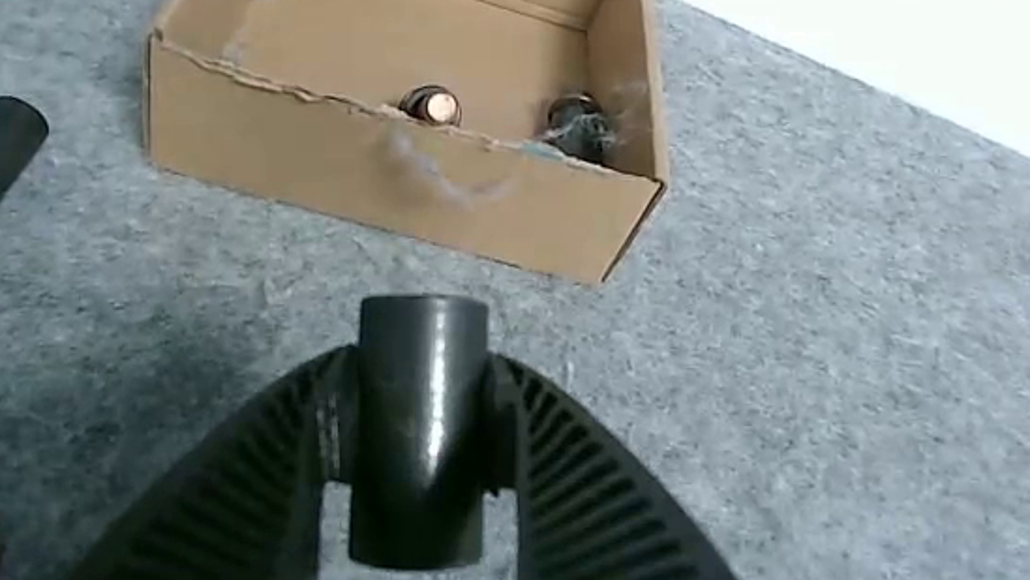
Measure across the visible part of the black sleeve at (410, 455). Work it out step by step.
Actual size ≈ 3.7 cm
Edge pixels: (410, 295), (410, 569)
Size in the image = 569 - 295 = 274 px
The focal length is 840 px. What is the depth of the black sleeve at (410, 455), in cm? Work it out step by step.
Distance = focal length · actual size / size in the image = 840 · 3.7 / 274 = 11.3 cm
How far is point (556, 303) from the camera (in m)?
0.268
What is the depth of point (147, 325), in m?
0.222
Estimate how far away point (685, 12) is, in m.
0.430
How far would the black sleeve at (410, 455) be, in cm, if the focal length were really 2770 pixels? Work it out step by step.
Distance = focal length · actual size / size in the image = 2770 · 3.7 / 274 = 37.4 cm
